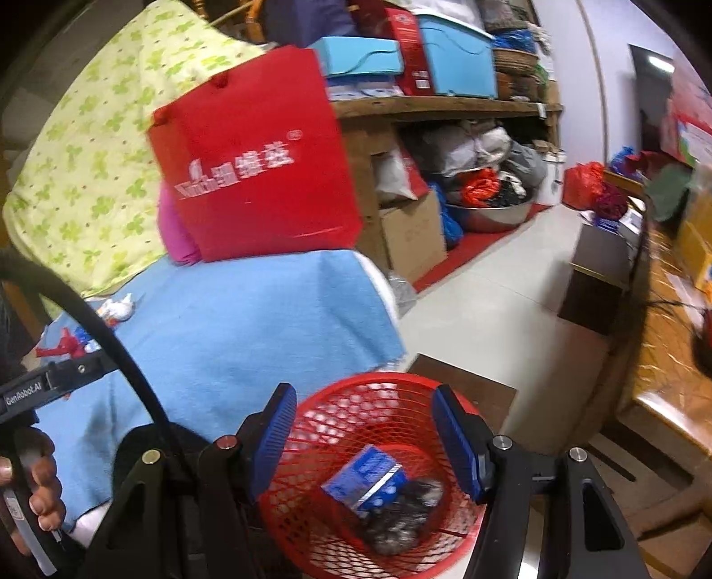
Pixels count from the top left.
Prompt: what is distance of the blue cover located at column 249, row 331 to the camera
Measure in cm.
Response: 33.2 cm.

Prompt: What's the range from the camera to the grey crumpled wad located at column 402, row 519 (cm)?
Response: 23.2 cm.

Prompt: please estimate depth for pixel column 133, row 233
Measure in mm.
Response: 856 mm.

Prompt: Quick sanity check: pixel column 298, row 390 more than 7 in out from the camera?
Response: Yes.

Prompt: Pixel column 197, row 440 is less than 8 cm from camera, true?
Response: No.

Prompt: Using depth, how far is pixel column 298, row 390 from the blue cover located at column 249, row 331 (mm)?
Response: 99 mm.

